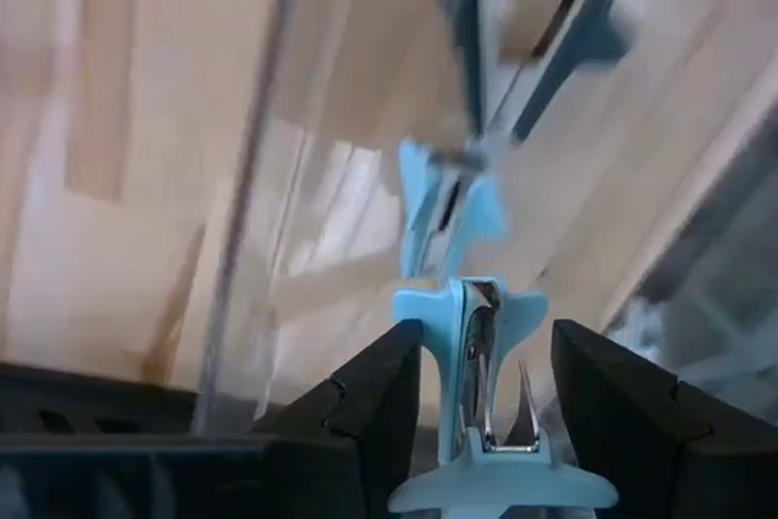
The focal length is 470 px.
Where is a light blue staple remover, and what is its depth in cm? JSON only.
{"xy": [455, 215], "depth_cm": 14.9}
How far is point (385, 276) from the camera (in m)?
0.188
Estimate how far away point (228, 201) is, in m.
0.161
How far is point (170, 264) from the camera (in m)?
0.171
